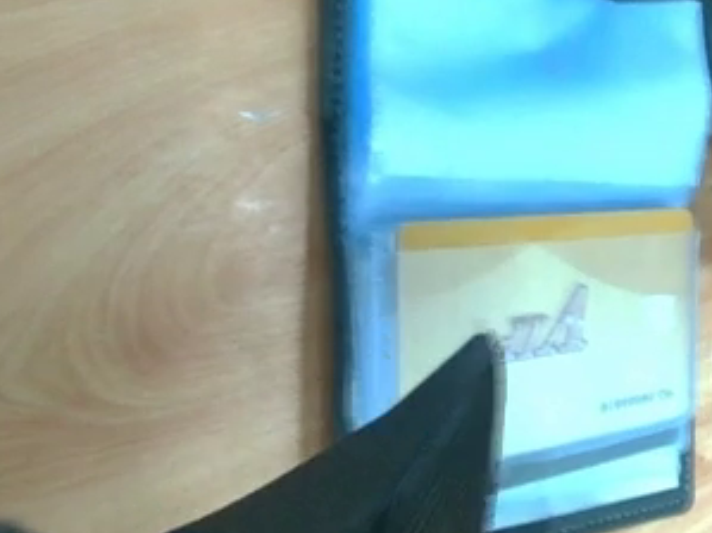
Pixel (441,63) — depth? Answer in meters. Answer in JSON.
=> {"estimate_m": 0.220}
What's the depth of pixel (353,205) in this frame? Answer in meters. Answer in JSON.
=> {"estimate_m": 0.216}
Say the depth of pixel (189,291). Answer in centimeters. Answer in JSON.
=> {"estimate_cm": 21.4}
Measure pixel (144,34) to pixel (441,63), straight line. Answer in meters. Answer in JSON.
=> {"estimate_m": 0.058}
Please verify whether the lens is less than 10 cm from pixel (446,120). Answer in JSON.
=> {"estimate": false}
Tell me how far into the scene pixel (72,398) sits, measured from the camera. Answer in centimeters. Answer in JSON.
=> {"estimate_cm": 20.7}
